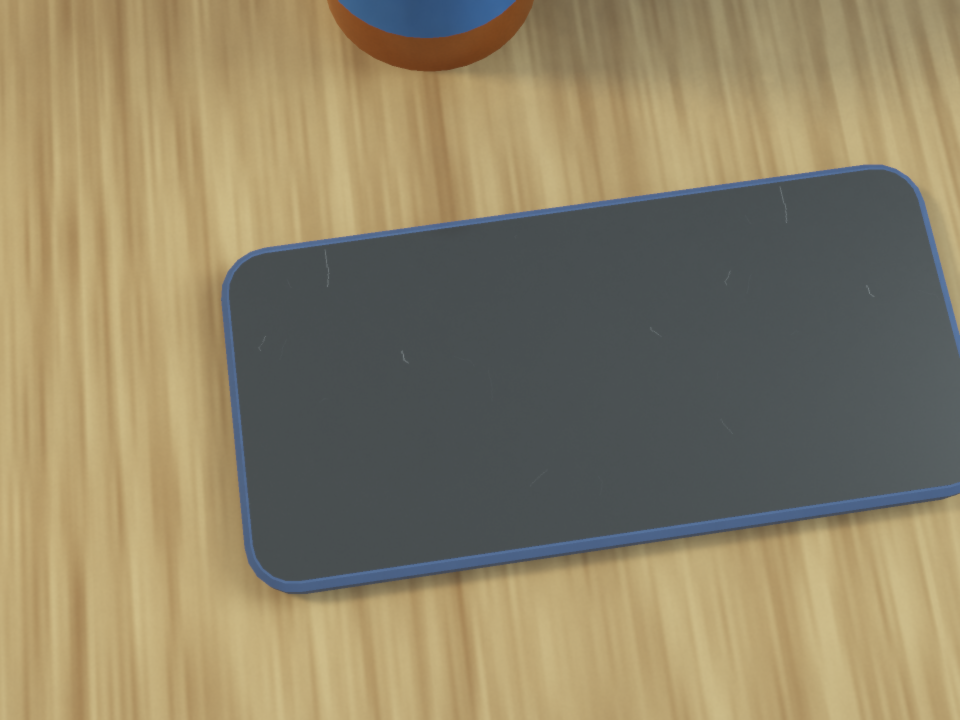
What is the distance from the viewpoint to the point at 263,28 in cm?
29.0

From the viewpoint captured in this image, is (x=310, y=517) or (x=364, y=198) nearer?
(x=310, y=517)

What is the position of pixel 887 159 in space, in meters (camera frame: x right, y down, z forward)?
(0.092, -0.045, 0.280)

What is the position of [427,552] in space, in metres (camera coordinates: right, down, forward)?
(-0.011, 0.039, 0.248)

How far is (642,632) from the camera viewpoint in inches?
9.92

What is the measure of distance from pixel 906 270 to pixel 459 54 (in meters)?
0.110

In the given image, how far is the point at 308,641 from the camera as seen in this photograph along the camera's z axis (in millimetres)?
252

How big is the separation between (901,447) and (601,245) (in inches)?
2.95

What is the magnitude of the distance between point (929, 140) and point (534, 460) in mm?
119

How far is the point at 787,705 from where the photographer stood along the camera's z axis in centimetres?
24.8

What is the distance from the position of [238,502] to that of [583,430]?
74 mm

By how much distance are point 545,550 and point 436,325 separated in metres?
0.052

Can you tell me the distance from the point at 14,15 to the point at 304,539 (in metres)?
0.145

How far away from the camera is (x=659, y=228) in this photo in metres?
0.267

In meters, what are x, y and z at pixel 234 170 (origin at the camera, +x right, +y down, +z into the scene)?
(-0.056, -0.043, 0.280)

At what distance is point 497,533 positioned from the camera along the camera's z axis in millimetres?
249

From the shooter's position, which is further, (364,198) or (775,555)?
(364,198)

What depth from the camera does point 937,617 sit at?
0.828 feet

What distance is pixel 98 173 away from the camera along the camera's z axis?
0.280 m

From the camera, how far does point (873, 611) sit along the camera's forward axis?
253 mm

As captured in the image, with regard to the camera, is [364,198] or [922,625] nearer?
[922,625]
